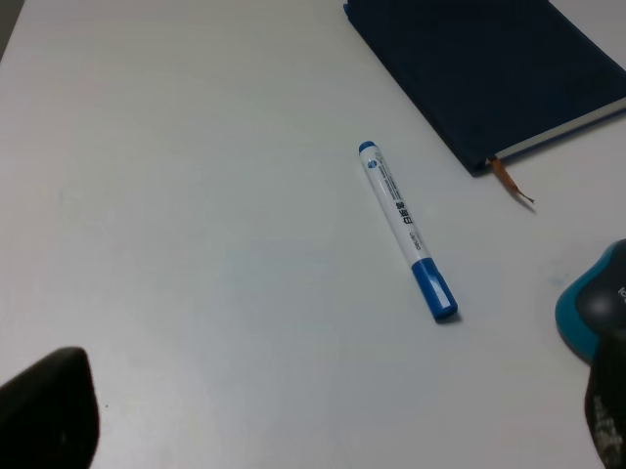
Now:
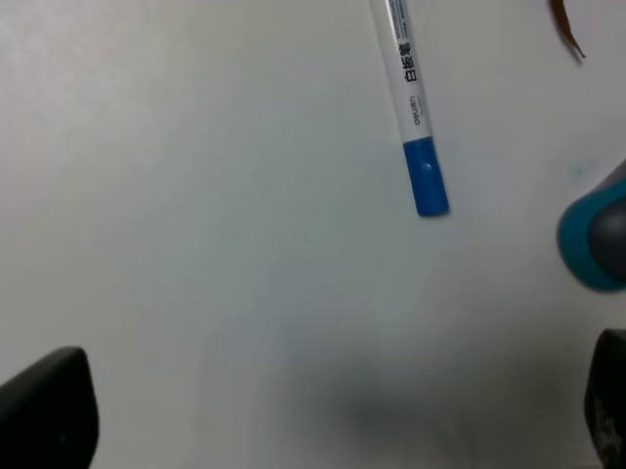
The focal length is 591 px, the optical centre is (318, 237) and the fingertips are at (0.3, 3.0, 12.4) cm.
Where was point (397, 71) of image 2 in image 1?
[397, 218]
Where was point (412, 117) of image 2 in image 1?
[413, 245]
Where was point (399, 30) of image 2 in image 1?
[394, 195]
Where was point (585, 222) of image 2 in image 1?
[574, 298]
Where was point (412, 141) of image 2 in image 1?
[416, 261]
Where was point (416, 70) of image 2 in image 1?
[410, 217]
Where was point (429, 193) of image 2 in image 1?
[439, 297]
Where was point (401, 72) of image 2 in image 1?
[400, 218]
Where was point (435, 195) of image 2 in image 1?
[444, 298]
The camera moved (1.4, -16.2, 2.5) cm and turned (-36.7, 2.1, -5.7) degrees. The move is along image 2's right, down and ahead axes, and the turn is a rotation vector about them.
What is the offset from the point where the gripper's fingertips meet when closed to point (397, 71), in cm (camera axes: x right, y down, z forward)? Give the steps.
Same point in image 1: (397, 218)
Lens distortion: small
Corrected for the turn = (397, 218) rotated by (36.7, -2.1, 5.7) degrees = (417, -221)
Parallax in y = -221 − 71 = -292 px
Pixels from centre = -221 − 237 = -458 px
Depth = (focal length × move down − pixels from centre × move ahead) ÷ parallax = (591 × (-16.2) − (-458) × 2.5) ÷ (-292) = (-9574.2 − (-1145)) ÷ (-292) = -8429.2 ÷ (-292) = 28.9 cm
Right of the camera = (x − centre x) × depth ÷ focal length = (397 − 318) × 28.9 ÷ 591 = 3.9 cm
Down from the camera = (y − centre y) × depth ÷ focal length = (71 − 237) × 28.9 ÷ 591 = -8.1 cm
From the fingertips = (right, down, depth) − fingertips = (3.9, -8.1, 28.9) − (0.3, 3.0, 12.4) = (3.6, -11.1, 16.5) cm
Between the fingers? no
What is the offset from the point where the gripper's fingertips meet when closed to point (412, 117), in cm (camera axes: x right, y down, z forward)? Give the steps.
Same point in image 1: (413, 245)
Lens distortion: small
Corrected for the turn = (413, 245) rotated by (36.7, -2.1, 5.7) degrees = (430, -177)
Parallax in y = -177 − 117 = -294 px
Pixels from centre = -177 − 237 = -414 px
Depth = (focal length × move down − pixels from centre × move ahead) ÷ parallax = (591 × (-16.2) − (-414) × 2.5) ÷ (-294) = (-9574.2 − (-1035)) ÷ (-294) = -8539.2 ÷ (-294) = 29.0 cm
Right of the camera = (x − centre x) × depth ÷ focal length = (412 − 318) × 29.0 ÷ 591 = 4.6 cm
Down from the camera = (y − centre y) × depth ÷ focal length = (117 − 237) × 29.0 ÷ 591 = -5.9 cm
From the fingertips = (right, down, depth) − fingertips = (4.6, -5.9, 29.0) − (0.3, 3.0, 12.4) = (4.3, -8.9, 16.6) cm
Between the fingers? no
